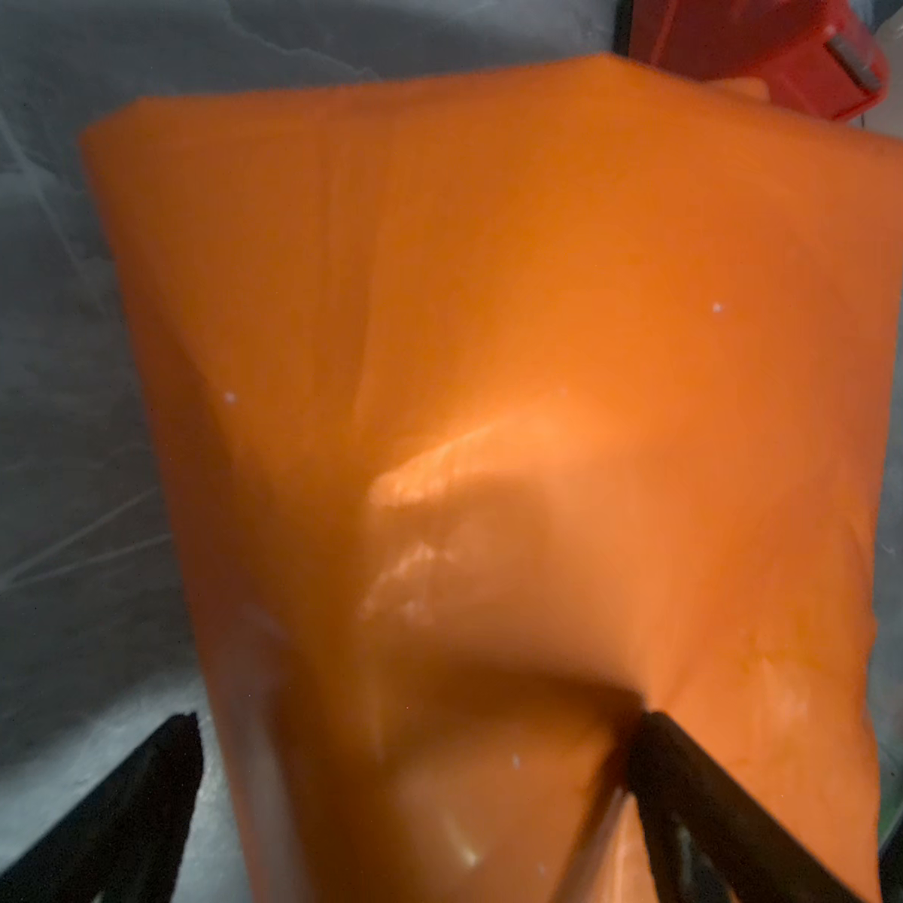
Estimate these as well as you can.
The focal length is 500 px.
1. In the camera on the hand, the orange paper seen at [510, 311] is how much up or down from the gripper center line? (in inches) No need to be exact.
Up: 3 inches.
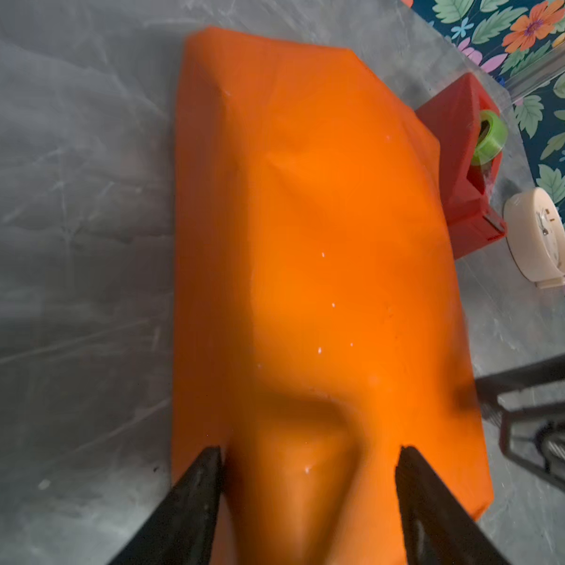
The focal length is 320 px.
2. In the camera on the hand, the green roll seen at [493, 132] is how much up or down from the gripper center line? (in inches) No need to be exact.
Up: 3 inches.
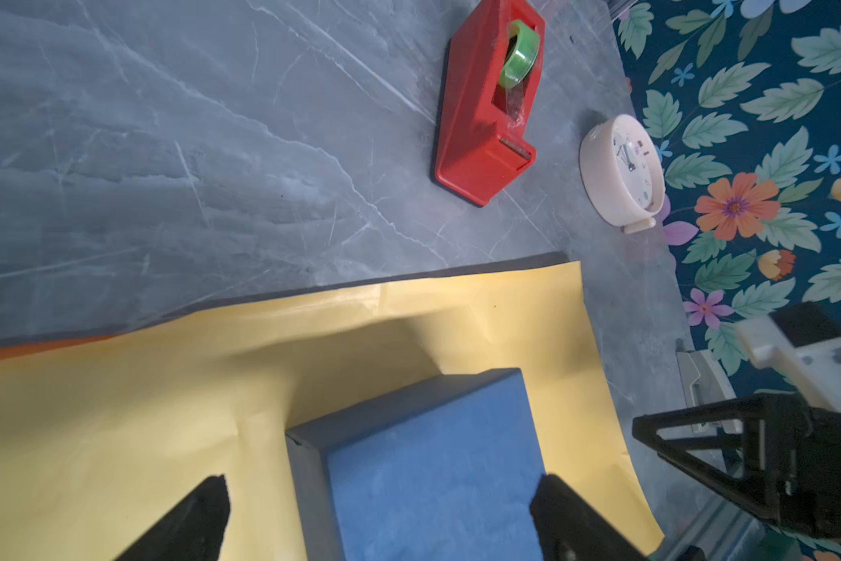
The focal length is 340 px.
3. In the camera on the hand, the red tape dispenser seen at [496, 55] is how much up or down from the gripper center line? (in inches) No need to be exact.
Up: 5 inches.
